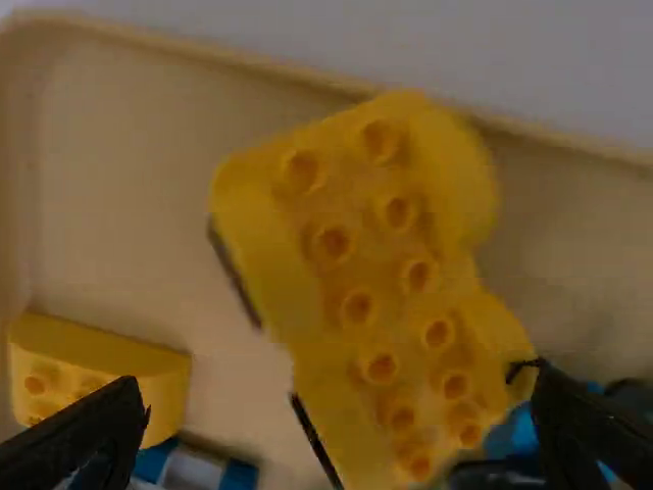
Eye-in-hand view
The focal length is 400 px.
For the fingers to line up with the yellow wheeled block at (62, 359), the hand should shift 9 centimeters to the left.
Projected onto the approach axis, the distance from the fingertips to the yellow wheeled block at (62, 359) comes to 3 centimeters.
